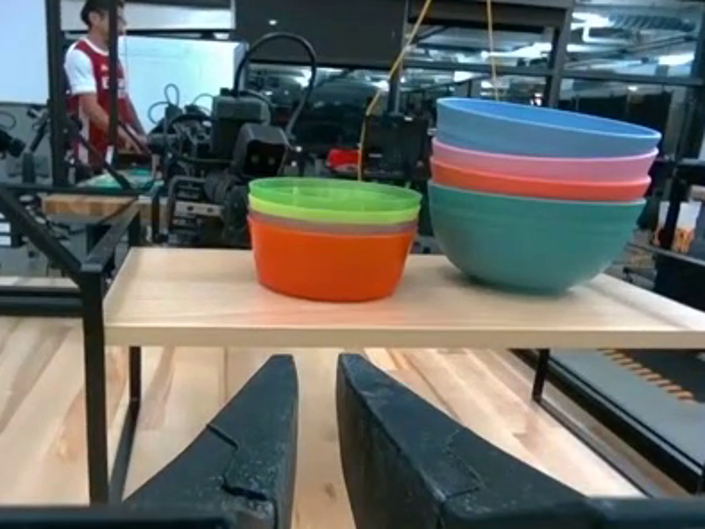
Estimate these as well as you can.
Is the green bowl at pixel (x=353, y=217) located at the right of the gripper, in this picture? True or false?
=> true
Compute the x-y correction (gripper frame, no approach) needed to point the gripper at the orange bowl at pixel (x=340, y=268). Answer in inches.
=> right: 1.3 inches / down: 2.3 inches
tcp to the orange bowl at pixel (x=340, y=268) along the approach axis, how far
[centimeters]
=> 25.0 centimeters
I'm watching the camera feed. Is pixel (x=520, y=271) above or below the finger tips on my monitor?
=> above
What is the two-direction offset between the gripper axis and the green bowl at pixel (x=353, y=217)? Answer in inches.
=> right: 1.5 inches / down: 1.0 inches
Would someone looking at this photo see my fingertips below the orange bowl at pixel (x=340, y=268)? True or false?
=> true
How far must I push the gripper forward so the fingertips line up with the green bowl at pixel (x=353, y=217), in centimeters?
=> 25.0 centimeters
